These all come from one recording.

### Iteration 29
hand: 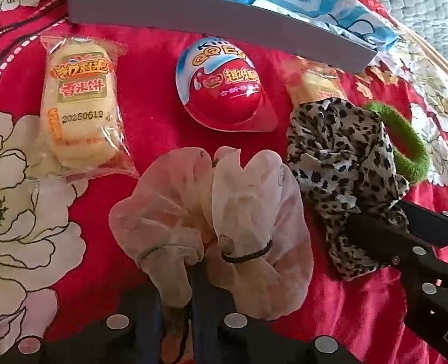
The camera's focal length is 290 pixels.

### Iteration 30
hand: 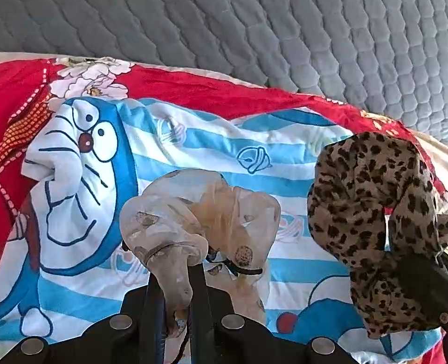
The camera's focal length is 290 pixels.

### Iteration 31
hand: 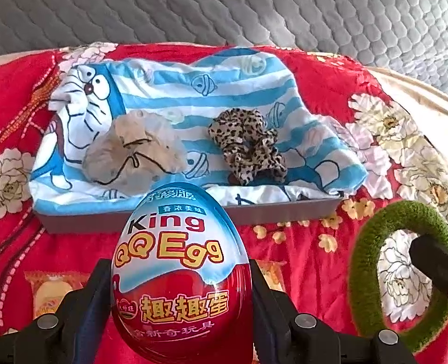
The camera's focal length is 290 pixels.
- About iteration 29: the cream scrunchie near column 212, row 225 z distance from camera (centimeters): 11
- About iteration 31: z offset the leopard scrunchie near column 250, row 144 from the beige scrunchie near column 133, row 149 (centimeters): 5
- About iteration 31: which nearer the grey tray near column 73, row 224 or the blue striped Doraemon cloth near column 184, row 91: grey tray
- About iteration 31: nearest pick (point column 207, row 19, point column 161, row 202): point column 161, row 202
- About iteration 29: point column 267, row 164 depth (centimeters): 12
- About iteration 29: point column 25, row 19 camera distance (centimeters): 16
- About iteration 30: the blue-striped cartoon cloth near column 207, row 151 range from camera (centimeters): 25
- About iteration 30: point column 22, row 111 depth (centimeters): 24
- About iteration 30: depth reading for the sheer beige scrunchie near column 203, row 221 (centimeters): 11
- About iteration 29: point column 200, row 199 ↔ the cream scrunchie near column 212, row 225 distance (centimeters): 1
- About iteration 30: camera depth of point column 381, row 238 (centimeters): 11
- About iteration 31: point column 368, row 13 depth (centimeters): 57
